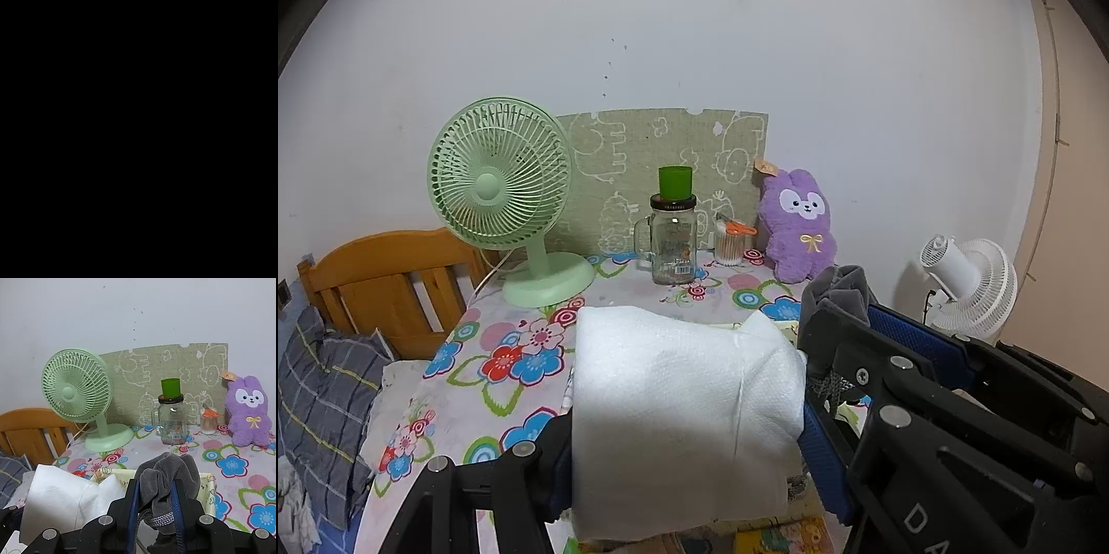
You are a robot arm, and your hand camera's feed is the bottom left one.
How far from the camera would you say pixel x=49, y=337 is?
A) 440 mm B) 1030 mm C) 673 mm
C) 673 mm
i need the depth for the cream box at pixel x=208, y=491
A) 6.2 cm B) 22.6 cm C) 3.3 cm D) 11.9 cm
B) 22.6 cm
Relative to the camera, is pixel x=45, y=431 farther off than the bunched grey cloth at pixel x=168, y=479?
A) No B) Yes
B) Yes
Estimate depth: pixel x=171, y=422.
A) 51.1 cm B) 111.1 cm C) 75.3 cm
A) 51.1 cm
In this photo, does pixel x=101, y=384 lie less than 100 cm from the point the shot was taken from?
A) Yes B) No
A) Yes
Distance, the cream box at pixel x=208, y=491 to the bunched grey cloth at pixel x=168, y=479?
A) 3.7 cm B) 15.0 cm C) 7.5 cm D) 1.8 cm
B) 15.0 cm
